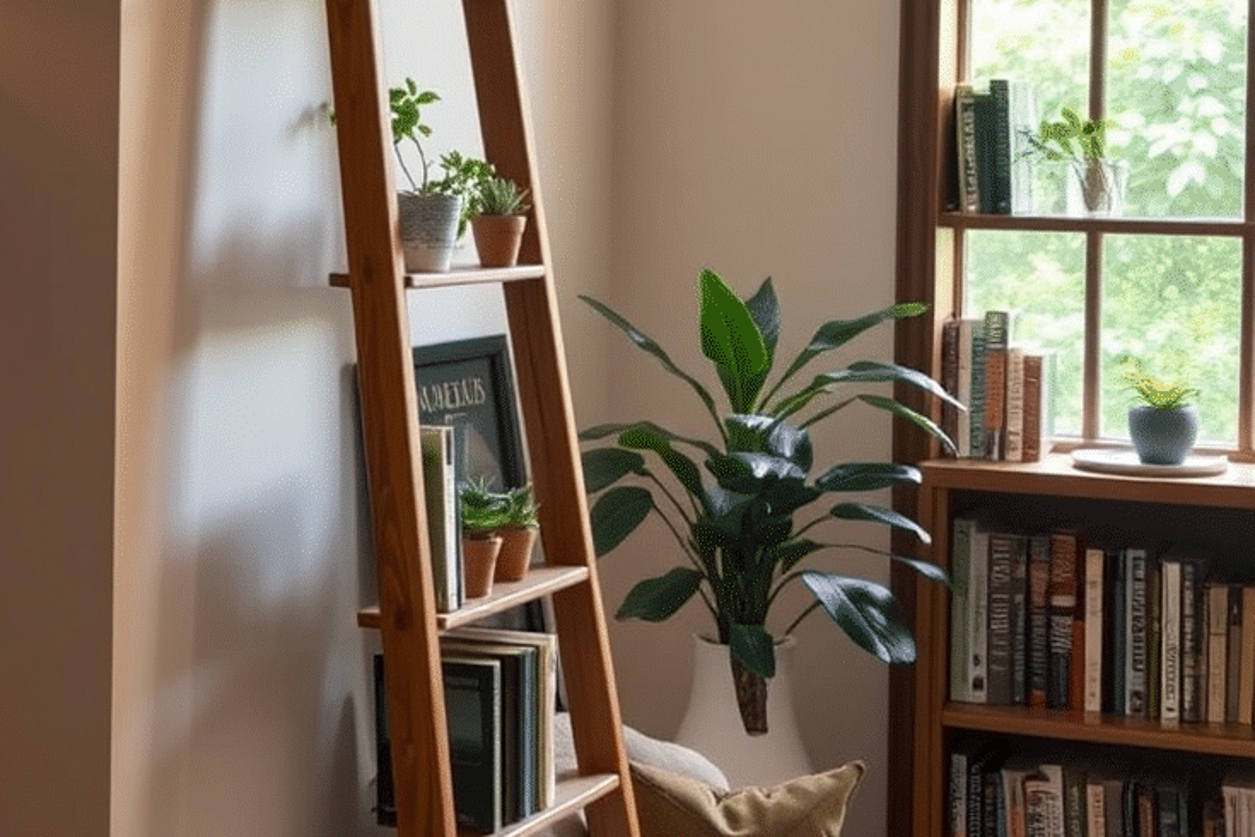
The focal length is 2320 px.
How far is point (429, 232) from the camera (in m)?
2.729
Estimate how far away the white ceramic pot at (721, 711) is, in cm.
365.2
